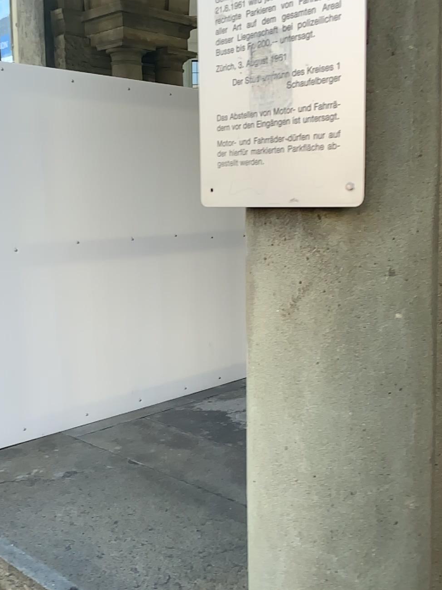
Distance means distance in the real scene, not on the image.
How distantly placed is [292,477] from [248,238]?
19.7 inches

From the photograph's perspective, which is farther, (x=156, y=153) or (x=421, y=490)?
(x=156, y=153)

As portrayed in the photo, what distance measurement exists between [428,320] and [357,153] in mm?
412

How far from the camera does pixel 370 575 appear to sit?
1.49m

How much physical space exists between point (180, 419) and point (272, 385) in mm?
3080

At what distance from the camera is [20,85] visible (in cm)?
390

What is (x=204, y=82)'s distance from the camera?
152 cm

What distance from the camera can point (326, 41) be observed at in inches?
50.8

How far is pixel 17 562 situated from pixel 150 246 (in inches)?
90.7

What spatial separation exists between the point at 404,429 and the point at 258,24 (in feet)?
2.79

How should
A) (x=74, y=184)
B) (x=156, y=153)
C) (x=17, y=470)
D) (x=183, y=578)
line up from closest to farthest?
(x=183, y=578), (x=17, y=470), (x=74, y=184), (x=156, y=153)

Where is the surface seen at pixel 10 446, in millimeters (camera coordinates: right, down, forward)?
(-1172, 842, 4030)

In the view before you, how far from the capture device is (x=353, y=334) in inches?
55.6

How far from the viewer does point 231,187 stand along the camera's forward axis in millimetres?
1472

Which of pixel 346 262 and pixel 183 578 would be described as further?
pixel 183 578

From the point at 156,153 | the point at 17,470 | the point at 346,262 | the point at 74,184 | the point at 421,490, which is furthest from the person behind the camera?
the point at 156,153

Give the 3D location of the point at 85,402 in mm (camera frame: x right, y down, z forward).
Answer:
(-828, 653, 4410)

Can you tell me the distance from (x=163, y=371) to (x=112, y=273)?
81 centimetres

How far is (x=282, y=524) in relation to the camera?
60.5 inches

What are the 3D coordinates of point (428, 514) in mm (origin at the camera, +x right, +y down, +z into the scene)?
(568, 600, 2000)

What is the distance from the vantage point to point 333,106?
1.30m

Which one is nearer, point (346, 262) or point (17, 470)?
point (346, 262)

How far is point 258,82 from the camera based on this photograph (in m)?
1.41
